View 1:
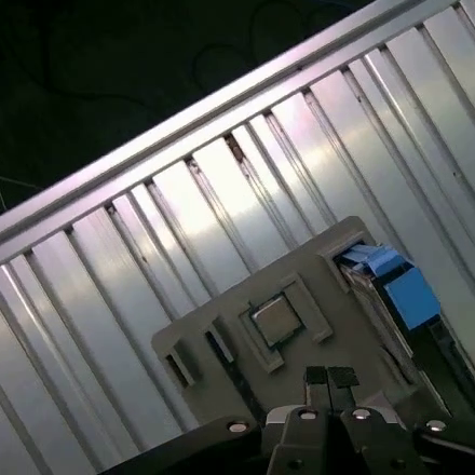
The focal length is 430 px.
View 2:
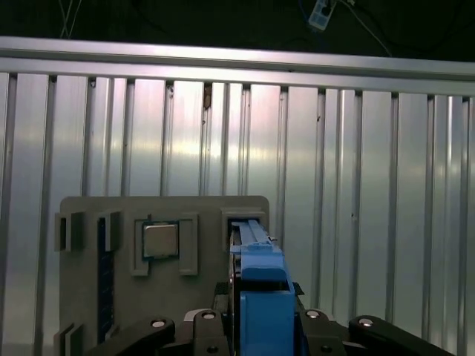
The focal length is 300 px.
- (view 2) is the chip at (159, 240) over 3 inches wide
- no
